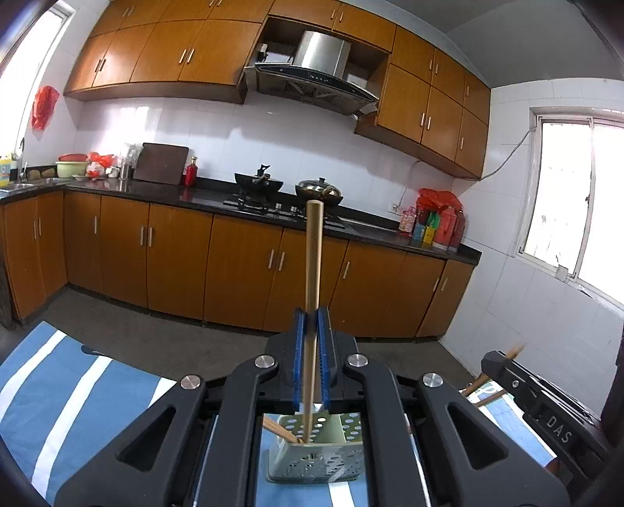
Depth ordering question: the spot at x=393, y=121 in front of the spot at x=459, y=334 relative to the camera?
yes
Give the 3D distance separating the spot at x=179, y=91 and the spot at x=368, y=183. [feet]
5.2 feet
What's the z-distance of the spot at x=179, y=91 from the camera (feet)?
3.9 feet
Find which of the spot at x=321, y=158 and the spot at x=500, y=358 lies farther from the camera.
the spot at x=321, y=158
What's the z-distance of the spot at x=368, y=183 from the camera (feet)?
6.0 feet
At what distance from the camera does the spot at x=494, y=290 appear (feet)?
4.6 feet
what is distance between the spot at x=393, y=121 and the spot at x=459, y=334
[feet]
5.6 feet
